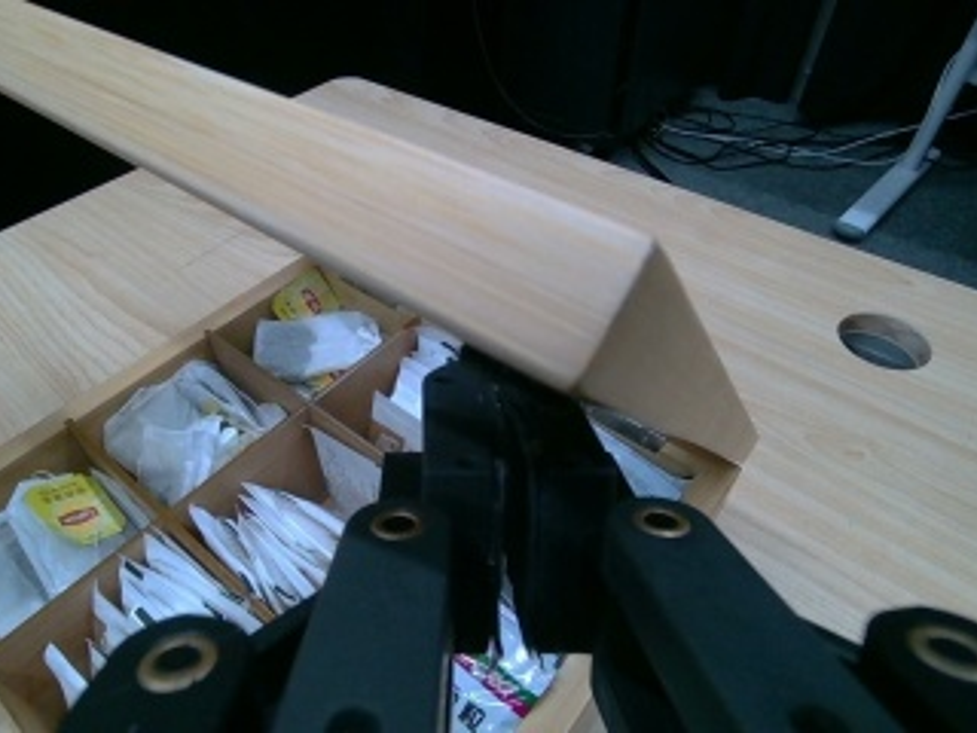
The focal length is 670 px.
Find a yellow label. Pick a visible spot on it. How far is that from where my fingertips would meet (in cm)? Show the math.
Where the fingertips would meet: at (484, 405), depth ~ 11.2 cm
Yellow label: at (68, 499), depth ~ 25.4 cm
Ahead = object depth - fingertip depth = 25.4 - 11.2 = 14.2 cm
Right of the fingertips ~ -14.9 cm
Down from the fingertips ~ 4.5 cm
Total distance = sqrt(ahead**2 + right**2 + down**2) = sqrt(14.2**2 + (-14.9)**2 + 4.5**2) = 21.1 cm
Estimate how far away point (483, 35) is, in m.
1.709
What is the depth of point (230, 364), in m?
0.296
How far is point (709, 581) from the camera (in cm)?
6.1
